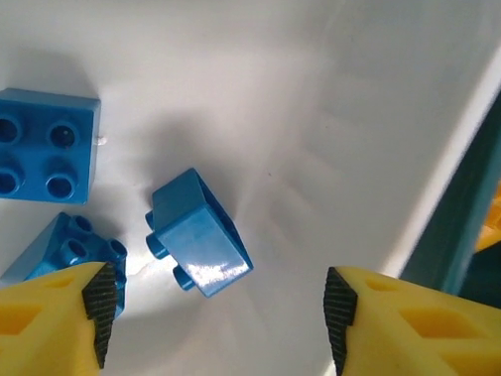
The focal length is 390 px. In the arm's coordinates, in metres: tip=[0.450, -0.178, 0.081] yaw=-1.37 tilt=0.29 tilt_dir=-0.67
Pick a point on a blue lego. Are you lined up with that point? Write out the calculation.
Blue lego: at (197, 234)
Going straight down, the gripper lands at: (198, 224)
Error right in the picture ≈ -0.001 m
Error up in the picture ≈ -0.004 m
Picture right, in the arm's axes = (cos(yaw), sin(yaw)) = (cos(-1.37), sin(-1.37)) = (0.199, -0.980)
Picture up, in the arm's axes = (-sin(yaw), cos(yaw)) = (0.980, 0.199)
Move = error right * picture right + error up * picture up = -0.001 * (0.199, -0.980) + (-0.004) * (0.980, 0.199) = (-0.004, 0.000) m
Target = tip + move = (0.450, -0.178) + (-0.004, 0.000) = (0.446, -0.178) m
Distance to move = sqrt((-0.004)^2 + 0.000^2) = 0.004 m
Lined up (within 0.02 m)? 0.004 < 0.02, so yes
